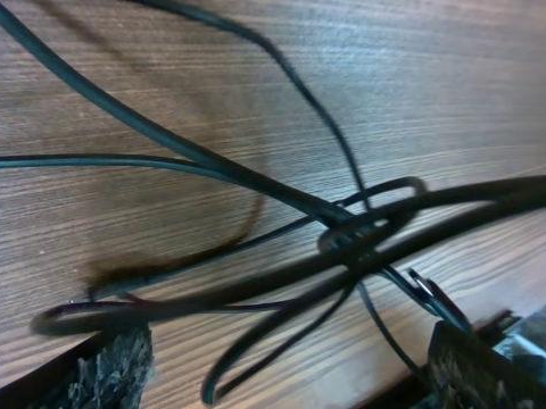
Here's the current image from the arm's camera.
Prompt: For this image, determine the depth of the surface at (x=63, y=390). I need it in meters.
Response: 0.063 meters

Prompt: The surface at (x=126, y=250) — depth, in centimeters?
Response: 16.7 centimeters

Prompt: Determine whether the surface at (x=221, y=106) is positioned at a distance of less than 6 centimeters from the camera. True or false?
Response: False

